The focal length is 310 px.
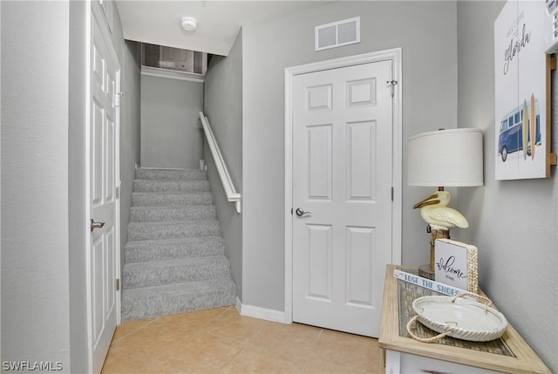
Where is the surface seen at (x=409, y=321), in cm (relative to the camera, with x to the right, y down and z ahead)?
(42, 43, 98)

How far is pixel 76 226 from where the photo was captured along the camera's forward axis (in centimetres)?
132

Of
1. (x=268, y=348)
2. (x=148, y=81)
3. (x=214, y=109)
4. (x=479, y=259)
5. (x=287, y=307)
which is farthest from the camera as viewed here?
(x=148, y=81)

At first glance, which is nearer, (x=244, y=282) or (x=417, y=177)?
(x=417, y=177)

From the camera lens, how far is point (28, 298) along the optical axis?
1.14 m

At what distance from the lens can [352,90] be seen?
90.1 inches

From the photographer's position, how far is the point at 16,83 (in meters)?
1.11

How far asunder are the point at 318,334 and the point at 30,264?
6.17 feet

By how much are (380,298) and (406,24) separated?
1.93 metres

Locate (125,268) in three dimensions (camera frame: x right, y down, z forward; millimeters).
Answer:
(-1417, 747, 2828)

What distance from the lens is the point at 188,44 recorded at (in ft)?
9.98

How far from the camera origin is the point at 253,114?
104 inches

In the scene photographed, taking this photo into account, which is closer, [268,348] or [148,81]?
[268,348]

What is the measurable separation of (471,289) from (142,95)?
4994mm

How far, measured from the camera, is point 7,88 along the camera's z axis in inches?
43.1

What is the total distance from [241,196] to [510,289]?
1995 mm

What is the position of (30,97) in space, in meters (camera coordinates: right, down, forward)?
(-0.90, -0.33, 1.12)

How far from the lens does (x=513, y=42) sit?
1.06 metres

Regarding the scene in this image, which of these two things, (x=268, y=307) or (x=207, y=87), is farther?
(x=207, y=87)

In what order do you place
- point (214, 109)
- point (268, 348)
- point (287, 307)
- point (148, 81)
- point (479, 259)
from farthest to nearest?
point (148, 81) → point (214, 109) → point (287, 307) → point (268, 348) → point (479, 259)

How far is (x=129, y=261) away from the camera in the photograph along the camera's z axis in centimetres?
296

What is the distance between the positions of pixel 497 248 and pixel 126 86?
3.13 m

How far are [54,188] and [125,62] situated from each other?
2.20 m
